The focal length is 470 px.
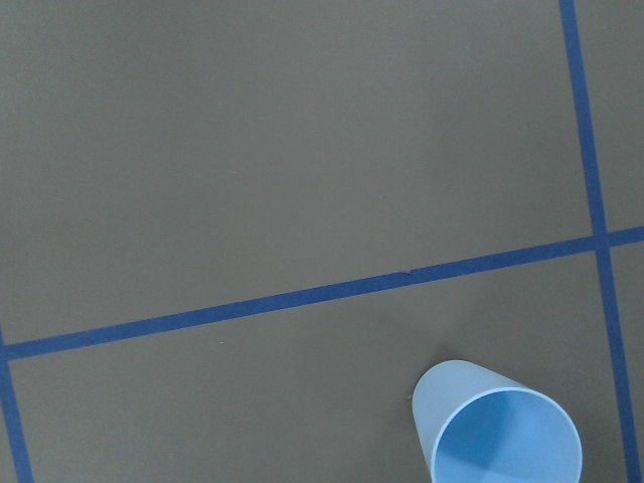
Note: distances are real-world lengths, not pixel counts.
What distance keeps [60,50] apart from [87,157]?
6.8 centimetres

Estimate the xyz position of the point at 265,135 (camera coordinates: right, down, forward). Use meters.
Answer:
(-0.036, -0.069, 0.299)

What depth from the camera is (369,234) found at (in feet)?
1.003

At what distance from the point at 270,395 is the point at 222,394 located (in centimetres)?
3.1

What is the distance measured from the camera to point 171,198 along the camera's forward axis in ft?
0.977

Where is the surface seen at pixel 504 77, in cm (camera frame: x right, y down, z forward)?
(11.9, -10.8, 30.5)

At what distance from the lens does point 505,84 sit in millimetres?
305

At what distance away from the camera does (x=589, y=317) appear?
317 millimetres

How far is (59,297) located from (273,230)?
0.142 meters

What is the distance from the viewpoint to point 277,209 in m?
0.302

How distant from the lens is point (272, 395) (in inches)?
12.14

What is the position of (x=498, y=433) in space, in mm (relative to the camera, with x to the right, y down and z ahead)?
(112, 120, 295)

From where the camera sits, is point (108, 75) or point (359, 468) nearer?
point (108, 75)

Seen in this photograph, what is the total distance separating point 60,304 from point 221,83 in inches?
6.87

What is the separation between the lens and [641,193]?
1.030 feet

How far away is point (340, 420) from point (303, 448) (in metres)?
0.031

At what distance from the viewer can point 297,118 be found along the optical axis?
11.78 inches

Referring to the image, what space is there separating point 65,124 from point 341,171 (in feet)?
0.576

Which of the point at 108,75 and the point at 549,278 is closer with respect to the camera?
the point at 108,75

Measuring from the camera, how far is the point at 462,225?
309 mm
